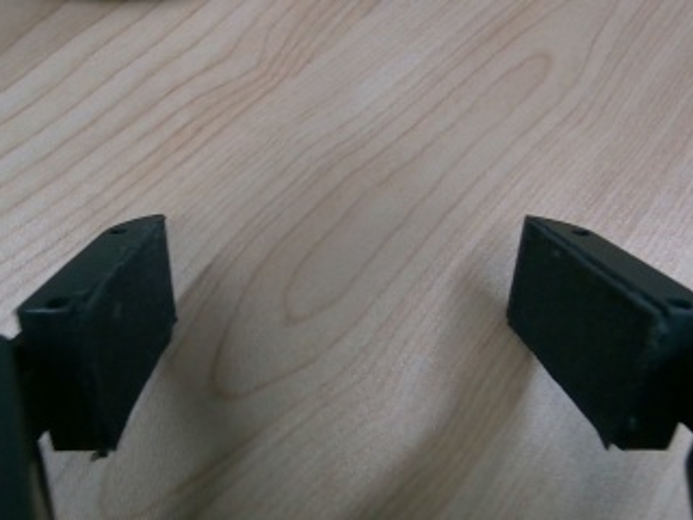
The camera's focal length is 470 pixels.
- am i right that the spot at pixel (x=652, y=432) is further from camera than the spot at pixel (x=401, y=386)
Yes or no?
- no
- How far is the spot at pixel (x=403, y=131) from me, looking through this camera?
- 12.4 cm
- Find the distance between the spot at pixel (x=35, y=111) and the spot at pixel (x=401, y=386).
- 11.6 cm
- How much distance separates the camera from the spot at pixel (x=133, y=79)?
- 12.4 cm
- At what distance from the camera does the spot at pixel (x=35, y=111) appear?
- 11.8 cm
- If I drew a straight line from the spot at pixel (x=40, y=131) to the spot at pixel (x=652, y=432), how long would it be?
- 14.4 cm
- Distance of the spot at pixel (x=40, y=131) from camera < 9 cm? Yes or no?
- no
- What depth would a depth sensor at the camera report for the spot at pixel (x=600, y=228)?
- 11.7 cm
